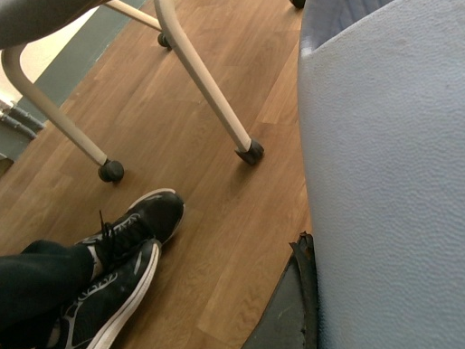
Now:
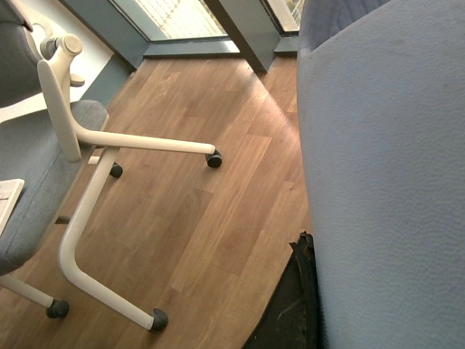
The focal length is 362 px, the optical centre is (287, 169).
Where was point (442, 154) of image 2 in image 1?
moved
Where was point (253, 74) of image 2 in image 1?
hidden
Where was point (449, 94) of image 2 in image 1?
moved
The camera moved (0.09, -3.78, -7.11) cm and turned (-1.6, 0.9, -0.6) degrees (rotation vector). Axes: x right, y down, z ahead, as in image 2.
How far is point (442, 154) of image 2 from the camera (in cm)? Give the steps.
In image 1: it moved, so can't triangulate
Estimated depth ≈ 6.4 cm
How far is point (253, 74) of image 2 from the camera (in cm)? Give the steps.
In image 1: hidden, so can't triangulate
Estimated depth ≈ 130.0 cm
